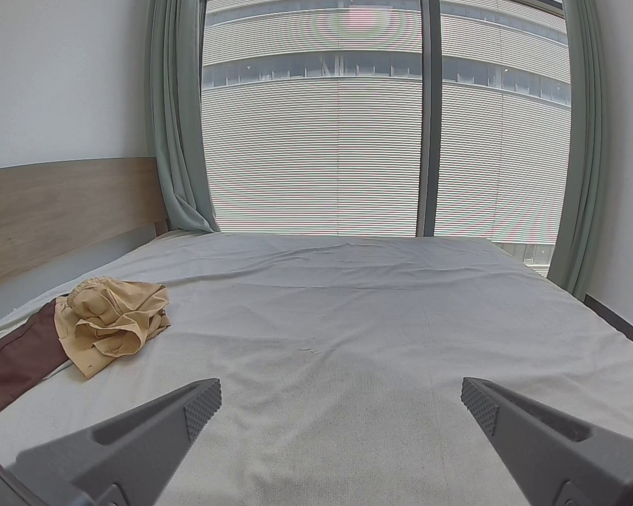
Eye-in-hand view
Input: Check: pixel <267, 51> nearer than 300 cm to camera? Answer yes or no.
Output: Yes.
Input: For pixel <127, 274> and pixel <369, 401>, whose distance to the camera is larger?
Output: Seen from the camera, of pixel <127, 274> and pixel <369, 401> the further one is pixel <127, 274>.
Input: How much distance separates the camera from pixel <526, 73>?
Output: The depth at pixel <526, 73> is 104.2 cm.
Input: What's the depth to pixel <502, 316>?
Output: The camera sees pixel <502, 316> at a depth of 58.1 cm.
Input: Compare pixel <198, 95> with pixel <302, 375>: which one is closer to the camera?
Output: Of pixel <198, 95> and pixel <302, 375>, the one in front from the camera's view is pixel <302, 375>.
